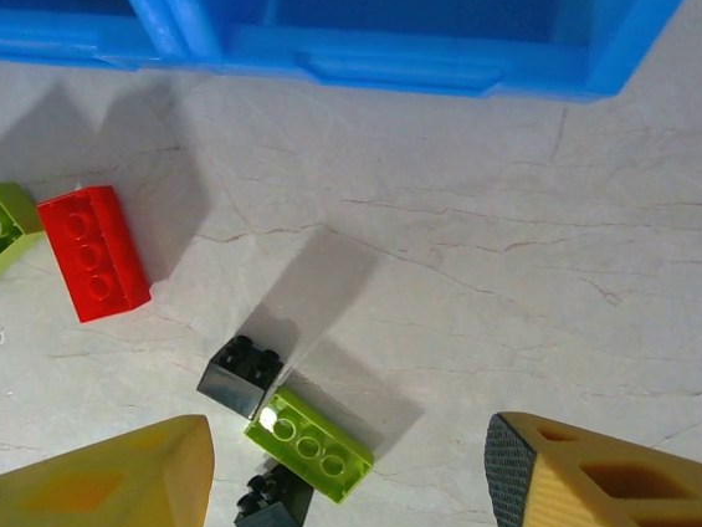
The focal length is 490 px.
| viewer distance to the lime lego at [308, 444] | 0.261 m. |
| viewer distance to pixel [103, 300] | 0.244 m. |
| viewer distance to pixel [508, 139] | 0.225 m. |
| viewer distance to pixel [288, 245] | 0.248 m. |
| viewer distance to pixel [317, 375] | 0.261 m. |
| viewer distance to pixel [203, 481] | 0.089 m. |
